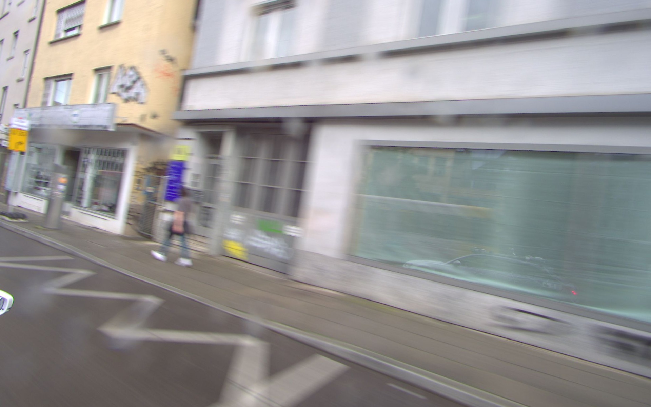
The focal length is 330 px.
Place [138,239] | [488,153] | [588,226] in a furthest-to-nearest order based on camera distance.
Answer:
[138,239]
[488,153]
[588,226]

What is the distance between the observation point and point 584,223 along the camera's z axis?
4413 mm

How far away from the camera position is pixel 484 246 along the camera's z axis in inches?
199

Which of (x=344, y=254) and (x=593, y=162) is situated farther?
(x=344, y=254)

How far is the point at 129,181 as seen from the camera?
1037cm

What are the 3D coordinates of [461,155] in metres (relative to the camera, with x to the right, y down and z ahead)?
(2.15, -0.88, 5.36)

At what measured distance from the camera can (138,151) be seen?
10370 mm

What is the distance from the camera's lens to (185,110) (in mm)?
9265

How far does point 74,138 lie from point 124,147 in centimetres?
366

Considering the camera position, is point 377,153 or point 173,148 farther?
point 173,148

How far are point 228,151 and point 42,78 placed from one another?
12.7m

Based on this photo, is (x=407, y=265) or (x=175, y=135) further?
(x=175, y=135)

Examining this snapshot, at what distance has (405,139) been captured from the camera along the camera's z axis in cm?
580

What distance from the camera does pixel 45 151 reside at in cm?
1466

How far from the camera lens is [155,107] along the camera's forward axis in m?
10.6

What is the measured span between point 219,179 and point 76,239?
3978 millimetres

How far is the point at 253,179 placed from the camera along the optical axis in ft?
26.2

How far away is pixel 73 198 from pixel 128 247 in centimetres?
783

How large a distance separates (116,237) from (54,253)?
2855 millimetres

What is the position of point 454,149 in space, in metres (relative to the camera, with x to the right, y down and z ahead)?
(2.06, -0.98, 5.40)

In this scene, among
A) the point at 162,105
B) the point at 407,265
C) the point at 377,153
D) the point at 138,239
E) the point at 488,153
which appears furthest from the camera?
the point at 162,105

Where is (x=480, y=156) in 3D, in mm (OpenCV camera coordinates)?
(2406, -842, 5238)

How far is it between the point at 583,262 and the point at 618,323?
77cm
